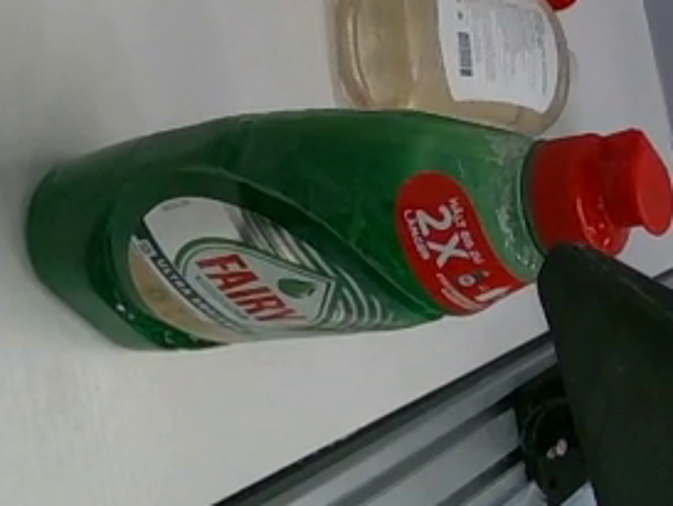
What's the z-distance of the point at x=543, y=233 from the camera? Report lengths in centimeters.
Depth: 22.9 centimeters.
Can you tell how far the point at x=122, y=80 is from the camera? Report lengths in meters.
The depth is 0.361 meters.
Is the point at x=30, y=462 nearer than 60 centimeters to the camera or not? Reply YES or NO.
YES
